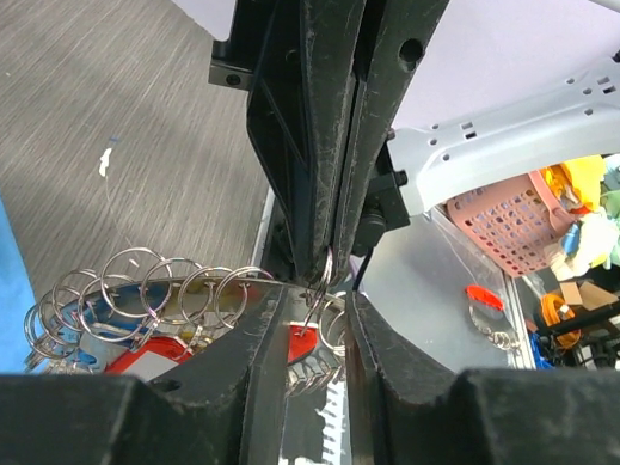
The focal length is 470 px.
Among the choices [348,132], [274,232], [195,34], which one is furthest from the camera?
[195,34]

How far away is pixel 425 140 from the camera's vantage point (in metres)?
0.388

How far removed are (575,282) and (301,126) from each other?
4249 millimetres

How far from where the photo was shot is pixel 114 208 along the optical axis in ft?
1.214

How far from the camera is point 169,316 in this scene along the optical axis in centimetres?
16.8

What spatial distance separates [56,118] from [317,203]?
1.013 ft

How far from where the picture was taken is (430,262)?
706mm

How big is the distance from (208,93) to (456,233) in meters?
0.509

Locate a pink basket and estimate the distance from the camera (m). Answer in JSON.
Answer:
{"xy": [513, 213], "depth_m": 0.786}

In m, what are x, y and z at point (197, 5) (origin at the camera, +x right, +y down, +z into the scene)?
(-0.138, -0.279, 0.582)

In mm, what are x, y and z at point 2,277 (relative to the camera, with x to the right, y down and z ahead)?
(-183, 27, 280)

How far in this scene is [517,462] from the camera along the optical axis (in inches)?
1.19

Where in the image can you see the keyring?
(142, 297)

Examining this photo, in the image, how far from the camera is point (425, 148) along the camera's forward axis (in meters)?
0.383

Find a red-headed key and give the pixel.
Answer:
(301, 342)

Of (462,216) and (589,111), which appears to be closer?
(589,111)

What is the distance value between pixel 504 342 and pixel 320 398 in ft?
1.471

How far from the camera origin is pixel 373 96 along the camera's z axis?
15.1cm

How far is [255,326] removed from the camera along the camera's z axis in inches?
4.19

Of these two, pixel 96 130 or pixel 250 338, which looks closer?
pixel 250 338
